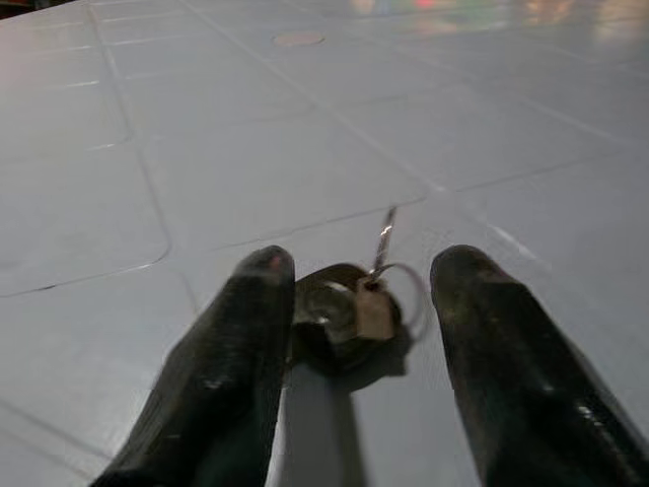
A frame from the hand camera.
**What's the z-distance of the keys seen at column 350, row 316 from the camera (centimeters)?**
11.2 cm

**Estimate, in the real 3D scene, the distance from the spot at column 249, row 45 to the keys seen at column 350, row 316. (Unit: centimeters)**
33.2 cm

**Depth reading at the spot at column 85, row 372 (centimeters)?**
11.5 cm

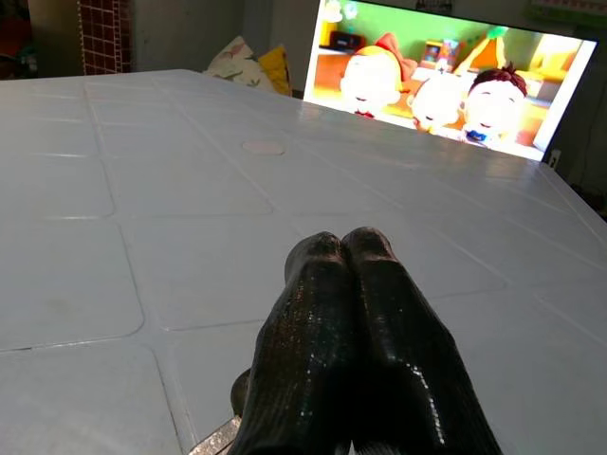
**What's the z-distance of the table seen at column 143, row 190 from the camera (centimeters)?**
28.9 cm

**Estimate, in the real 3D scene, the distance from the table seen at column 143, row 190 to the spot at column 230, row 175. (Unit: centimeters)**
8.0 cm

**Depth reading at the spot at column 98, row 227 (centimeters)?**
23.3 cm

